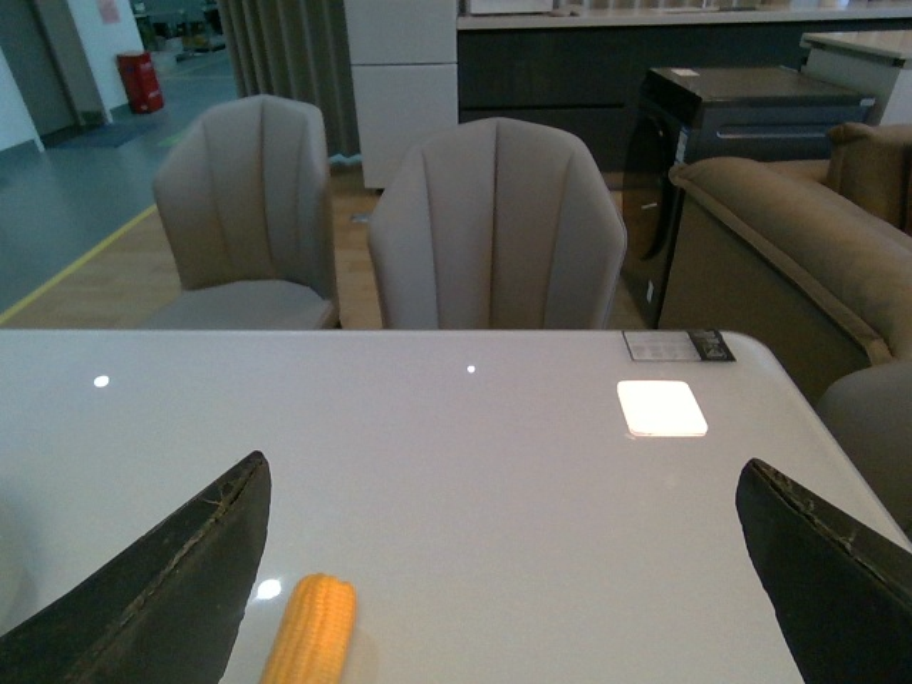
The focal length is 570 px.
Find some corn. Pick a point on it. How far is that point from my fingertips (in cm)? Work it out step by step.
Where the fingertips would meet: at (501, 476), depth ~ 10.0 cm
Corn: at (309, 631), depth ~ 37.8 cm
Forward = object depth - fingertip depth = 37.8 - 10.0 = 27.8 cm
Right of the fingertips ~ -10.6 cm
Down from the fingertips ~ 16.8 cm
Straight-line distance = sqrt(forward**2 + right**2 + down**2) = sqrt(27.8**2 + (-10.6)**2 + 16.8**2) = 34.2 cm
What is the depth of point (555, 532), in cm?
53.2
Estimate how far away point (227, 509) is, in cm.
8.3
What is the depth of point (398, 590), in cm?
47.1
